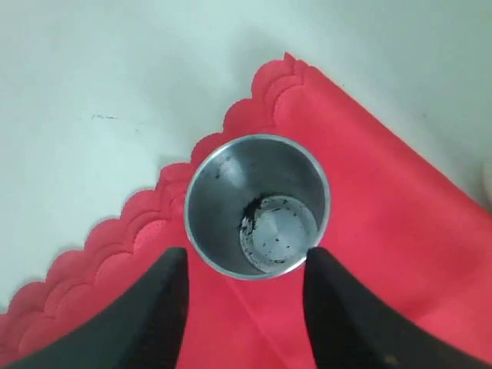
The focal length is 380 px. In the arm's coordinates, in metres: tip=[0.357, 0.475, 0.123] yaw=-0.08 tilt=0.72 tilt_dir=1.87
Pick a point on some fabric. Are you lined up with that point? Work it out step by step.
Fabric: at (410, 236)
Where the gripper would land if lowered straight down: (285, 281)
Error right in the image ≈ 0.065 m
Error up in the image ≈ 0.028 m
Image right, in the arm's axes = (cos(yaw), sin(yaw)) = (cos(-0.08), sin(-0.08)) = (0.997, -0.080)
Image up, in the arm's axes = (-sin(yaw), cos(yaw)) = (0.080, 0.997)
Move = error right × image right + error up × image up = 0.065 × (0.997, -0.080) + 0.028 × (0.080, 0.997) = (0.067, 0.023) m
Goal = tip + move = (0.357, 0.475) + (0.067, 0.023) = (0.424, 0.498) m
Distance to move = √(0.067² + 0.023²) = 0.071 m
Lined up (within 0.02 m)? 0.071 ≥ 0.02, so no
